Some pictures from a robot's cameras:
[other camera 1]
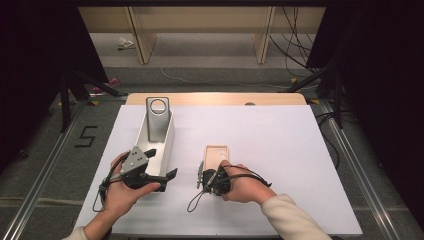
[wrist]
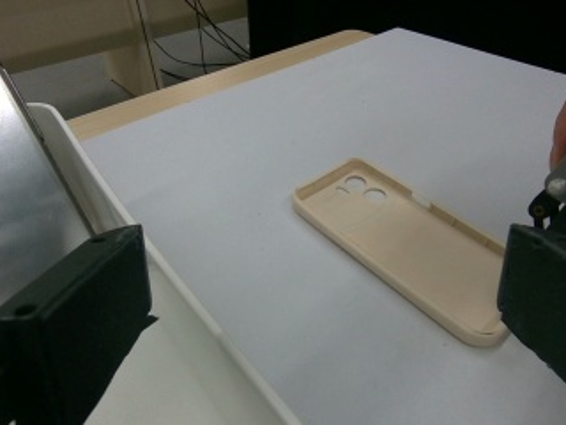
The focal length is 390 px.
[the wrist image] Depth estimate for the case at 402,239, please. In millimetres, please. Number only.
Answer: 274
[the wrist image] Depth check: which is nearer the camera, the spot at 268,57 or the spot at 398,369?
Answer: spot at 398,369
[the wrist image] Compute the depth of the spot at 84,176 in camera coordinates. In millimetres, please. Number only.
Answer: 207
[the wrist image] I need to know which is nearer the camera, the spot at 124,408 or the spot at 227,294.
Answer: spot at 124,408
